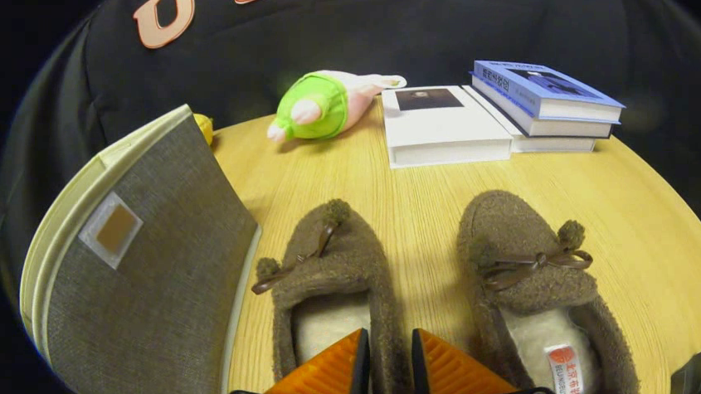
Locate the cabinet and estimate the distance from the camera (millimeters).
not found
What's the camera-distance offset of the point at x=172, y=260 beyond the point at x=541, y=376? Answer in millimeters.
approximately 72 millimetres
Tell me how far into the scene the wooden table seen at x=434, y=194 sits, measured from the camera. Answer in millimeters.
approximately 284 millimetres
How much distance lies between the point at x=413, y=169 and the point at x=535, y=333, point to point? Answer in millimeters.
approximately 257 millimetres
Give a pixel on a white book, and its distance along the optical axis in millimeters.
x=442, y=126, 342 millimetres
